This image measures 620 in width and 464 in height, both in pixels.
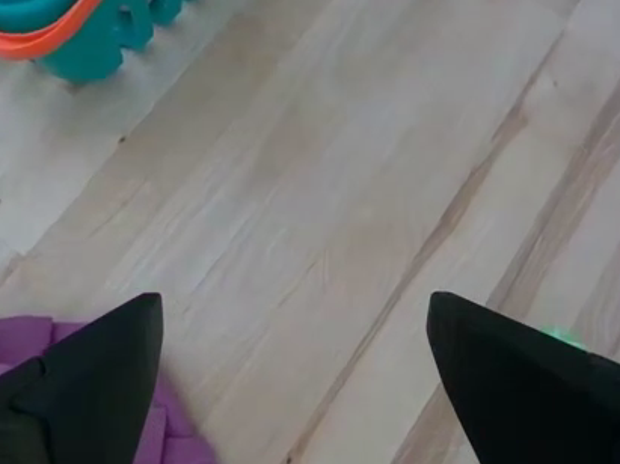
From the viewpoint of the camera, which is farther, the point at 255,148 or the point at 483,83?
the point at 483,83

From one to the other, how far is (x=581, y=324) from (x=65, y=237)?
0.996 feet

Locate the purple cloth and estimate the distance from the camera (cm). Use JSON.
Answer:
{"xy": [171, 452], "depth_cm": 23.8}

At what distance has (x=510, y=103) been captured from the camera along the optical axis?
330mm

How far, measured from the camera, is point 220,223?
0.288 meters

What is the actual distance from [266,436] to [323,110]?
0.198 m

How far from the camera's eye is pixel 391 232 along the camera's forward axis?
29.8 centimetres

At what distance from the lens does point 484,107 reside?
32.8cm

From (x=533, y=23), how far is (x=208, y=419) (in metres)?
0.331

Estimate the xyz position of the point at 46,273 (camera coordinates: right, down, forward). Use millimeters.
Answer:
(-154, 24, 269)

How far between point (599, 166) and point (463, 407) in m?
0.283

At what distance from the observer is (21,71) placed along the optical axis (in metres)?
0.301

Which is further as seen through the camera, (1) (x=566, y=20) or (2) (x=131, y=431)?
(1) (x=566, y=20)

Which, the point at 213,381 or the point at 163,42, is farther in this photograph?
the point at 163,42

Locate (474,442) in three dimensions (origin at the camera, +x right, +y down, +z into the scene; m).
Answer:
(0.030, 0.039, 0.093)

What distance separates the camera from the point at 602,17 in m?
0.356

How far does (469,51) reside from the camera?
33.8 cm

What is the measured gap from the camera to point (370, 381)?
27.4 centimetres
